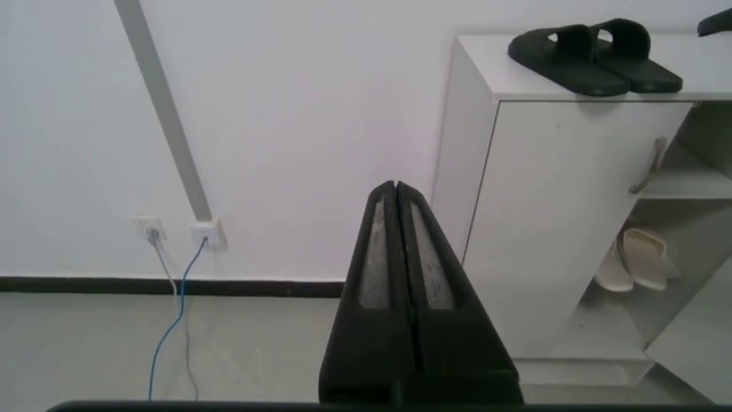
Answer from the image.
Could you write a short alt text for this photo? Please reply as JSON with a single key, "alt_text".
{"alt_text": "A black two-fingered gripper in front of a white wall, with a pair of black slippers on top of a white cabinet to the right."}
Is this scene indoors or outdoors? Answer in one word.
Indoors
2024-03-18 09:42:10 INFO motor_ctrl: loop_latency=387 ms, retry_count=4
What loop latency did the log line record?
The log line recorded a loop latency of 387 ms.
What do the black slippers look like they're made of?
Rubber or foam
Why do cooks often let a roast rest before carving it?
Resting lets the juices settle back through the meat so that less runs out when it's cut.
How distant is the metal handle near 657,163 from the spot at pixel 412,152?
Just about 375 millimeters.
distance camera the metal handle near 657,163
Somewhere near 433 millimeters.
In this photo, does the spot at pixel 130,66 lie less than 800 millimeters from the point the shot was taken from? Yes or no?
yes
